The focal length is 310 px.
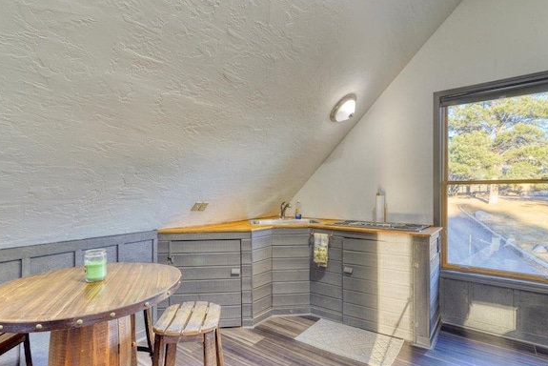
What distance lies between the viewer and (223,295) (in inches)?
113

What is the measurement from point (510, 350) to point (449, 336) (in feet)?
1.39

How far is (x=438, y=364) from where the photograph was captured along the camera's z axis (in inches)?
89.2

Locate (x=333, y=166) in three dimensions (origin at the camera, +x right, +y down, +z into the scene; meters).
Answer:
(0.71, -0.20, 3.71)

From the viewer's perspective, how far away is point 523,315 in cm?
260

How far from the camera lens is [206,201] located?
2924 millimetres

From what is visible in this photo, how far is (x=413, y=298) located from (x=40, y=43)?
2903 mm

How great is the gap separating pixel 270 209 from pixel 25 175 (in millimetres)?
2610

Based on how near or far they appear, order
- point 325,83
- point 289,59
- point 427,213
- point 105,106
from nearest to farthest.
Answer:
1. point 105,106
2. point 289,59
3. point 325,83
4. point 427,213

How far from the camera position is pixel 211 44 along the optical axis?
1.65 metres

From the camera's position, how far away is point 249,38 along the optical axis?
1.76 m

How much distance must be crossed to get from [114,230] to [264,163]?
138 centimetres

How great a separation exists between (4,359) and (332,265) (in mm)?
2480

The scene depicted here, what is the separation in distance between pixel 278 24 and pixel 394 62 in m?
1.66

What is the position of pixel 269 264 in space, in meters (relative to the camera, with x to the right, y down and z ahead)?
(-0.04, 0.81, 3.10)

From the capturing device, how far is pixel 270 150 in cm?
285

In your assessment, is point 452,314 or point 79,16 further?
point 452,314

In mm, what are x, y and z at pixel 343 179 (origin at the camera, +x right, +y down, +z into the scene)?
(813, -40, 3618)

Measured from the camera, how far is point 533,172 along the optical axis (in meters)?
2.61

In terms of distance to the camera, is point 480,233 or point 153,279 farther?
point 480,233

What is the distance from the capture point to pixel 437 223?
9.84 ft

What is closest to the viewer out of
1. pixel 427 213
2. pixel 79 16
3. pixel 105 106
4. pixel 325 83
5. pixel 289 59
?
pixel 79 16

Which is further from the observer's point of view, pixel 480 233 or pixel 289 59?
pixel 480 233
